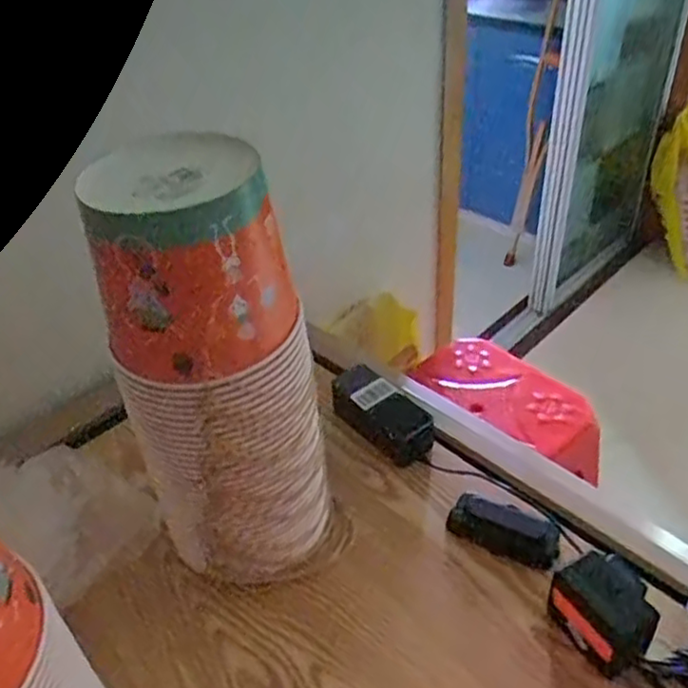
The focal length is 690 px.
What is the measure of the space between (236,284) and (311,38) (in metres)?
1.069

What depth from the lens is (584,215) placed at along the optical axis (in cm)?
214.6

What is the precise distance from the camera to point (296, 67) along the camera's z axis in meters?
1.434

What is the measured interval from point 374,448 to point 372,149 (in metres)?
0.896

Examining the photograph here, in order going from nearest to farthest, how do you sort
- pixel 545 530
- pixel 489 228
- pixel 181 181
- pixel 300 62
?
pixel 181 181 < pixel 545 530 < pixel 300 62 < pixel 489 228

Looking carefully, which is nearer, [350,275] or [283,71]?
[283,71]

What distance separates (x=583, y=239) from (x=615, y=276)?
187 mm

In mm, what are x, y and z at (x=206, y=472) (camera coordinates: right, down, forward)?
(-114, 106, 567)

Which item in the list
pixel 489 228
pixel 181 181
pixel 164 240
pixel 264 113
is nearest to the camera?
pixel 164 240

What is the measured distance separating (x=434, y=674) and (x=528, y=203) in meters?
2.191

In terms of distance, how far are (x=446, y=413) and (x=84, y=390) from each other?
42.4 centimetres

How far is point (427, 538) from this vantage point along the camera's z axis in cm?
70.8

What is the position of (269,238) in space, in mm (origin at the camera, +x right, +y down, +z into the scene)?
(-56, -79, 512)

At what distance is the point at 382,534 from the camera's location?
2.344 ft

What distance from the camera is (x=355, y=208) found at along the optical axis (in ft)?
5.368

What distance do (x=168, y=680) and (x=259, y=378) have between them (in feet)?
0.956

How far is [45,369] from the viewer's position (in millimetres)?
765

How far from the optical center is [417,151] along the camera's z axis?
4.625ft

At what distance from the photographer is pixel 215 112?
63.07 inches

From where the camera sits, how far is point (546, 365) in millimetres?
2730

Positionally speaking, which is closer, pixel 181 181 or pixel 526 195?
pixel 181 181

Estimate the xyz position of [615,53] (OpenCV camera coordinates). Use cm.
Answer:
(68.5, -73.3, 173.2)

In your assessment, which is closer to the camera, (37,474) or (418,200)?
(37,474)
